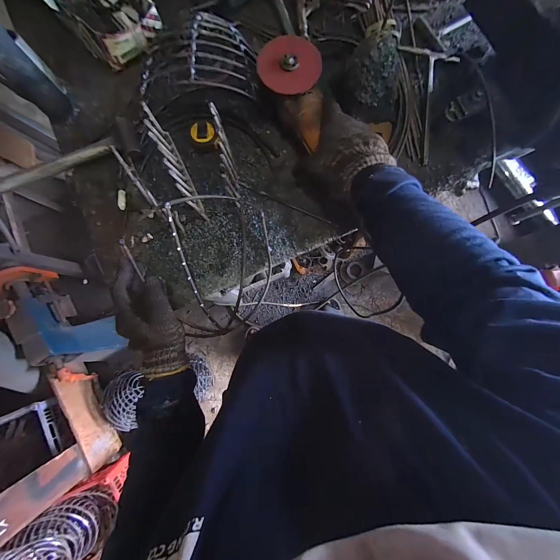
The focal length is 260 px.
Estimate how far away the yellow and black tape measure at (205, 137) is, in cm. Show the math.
Opposite edges: (203, 120), (203, 152)
True size ≈ 5.8 cm
Size in the image = 152 - 120 = 32 px
Distance from the camera = focal length × true size / size in the image = 260 × 5.8 / 32 = 47.1 cm
